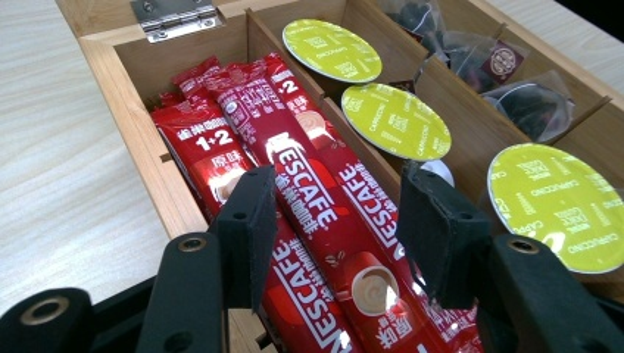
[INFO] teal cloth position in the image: not visible
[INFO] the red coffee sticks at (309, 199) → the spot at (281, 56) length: 8 centimetres
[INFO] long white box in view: NO
